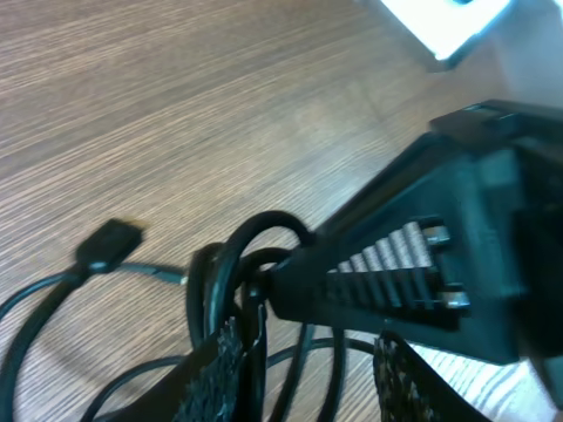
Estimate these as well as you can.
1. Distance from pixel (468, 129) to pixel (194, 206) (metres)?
approximately 0.240 metres
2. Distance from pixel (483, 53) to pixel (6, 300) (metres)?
approximately 0.570 metres
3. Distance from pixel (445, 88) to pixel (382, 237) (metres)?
approximately 0.407 metres
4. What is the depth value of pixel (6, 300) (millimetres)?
approximately 254 millimetres
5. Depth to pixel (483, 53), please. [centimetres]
approximately 48.7 centimetres
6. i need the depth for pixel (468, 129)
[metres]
approximately 0.103 metres
